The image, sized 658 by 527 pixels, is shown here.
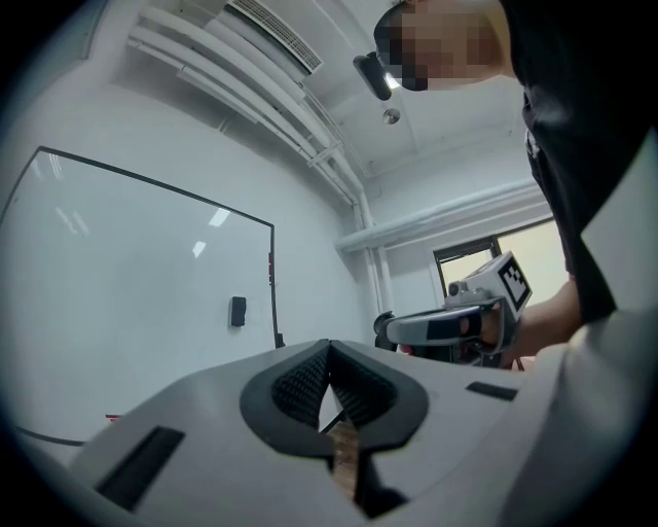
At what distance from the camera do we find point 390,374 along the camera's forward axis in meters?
0.061

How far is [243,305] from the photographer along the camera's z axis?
57.6 centimetres

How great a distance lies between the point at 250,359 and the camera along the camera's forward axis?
2.79 inches

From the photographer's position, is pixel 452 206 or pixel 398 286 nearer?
pixel 452 206

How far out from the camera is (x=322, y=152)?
4.793ft

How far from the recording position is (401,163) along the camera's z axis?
2.114m

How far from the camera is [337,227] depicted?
7.683 feet

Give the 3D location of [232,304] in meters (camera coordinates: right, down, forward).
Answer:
(-0.381, 0.158, 0.542)

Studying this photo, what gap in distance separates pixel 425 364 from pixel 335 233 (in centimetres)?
221.5

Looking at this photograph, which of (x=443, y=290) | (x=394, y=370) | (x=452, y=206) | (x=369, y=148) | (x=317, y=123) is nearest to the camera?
(x=394, y=370)

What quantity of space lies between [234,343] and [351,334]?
1.600 m

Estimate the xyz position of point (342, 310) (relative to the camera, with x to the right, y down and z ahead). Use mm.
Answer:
(159, 566, 1845)

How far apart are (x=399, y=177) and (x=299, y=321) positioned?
2429 mm

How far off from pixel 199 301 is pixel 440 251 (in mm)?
2547

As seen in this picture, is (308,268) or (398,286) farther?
(398,286)

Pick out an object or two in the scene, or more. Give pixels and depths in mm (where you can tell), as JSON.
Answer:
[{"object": "eraser", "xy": [239, 312], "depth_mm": 555}, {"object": "whiteboard", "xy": [122, 300]}]

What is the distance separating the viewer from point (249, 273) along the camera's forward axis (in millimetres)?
676

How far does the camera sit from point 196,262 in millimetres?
487
